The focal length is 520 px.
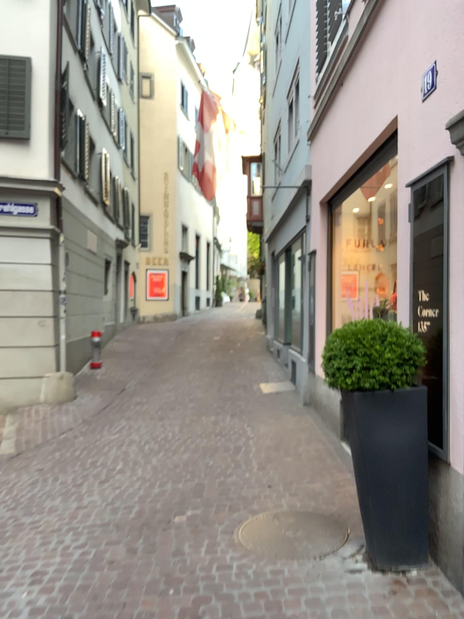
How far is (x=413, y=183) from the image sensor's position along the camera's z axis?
10.0 feet

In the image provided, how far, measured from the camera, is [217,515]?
3.70 meters

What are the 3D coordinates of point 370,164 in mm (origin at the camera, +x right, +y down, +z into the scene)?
(1156, -1151, 4316)

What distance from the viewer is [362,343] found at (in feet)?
9.23

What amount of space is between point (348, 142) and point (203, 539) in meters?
3.54

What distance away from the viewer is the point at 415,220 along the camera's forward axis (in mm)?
3006

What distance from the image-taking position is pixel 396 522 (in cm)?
276

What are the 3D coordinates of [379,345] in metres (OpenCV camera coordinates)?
(0.80, 0.23, 2.78)

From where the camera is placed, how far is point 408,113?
127 inches

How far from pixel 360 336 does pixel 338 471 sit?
2.12 metres

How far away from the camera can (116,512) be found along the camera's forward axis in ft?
12.7

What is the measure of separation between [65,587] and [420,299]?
2556mm

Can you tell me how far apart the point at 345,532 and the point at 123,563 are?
141cm

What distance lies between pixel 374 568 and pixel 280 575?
1.69ft

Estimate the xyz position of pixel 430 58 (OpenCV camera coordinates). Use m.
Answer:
(1.12, -1.38, 2.92)

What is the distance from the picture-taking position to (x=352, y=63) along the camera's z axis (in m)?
4.68

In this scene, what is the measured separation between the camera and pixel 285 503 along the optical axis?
386 cm
